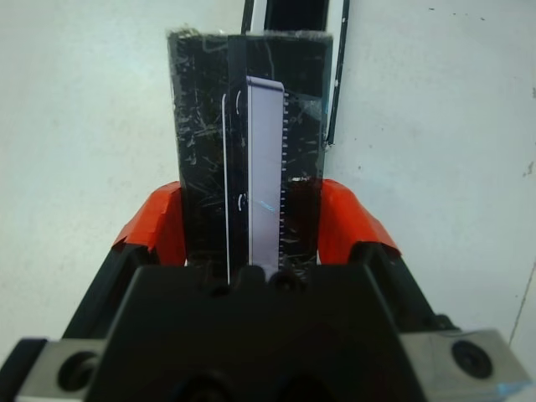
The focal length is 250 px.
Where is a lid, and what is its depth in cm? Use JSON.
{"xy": [251, 100], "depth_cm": 9.2}
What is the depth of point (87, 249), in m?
0.140
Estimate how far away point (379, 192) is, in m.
0.152
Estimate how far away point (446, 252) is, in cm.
15.5
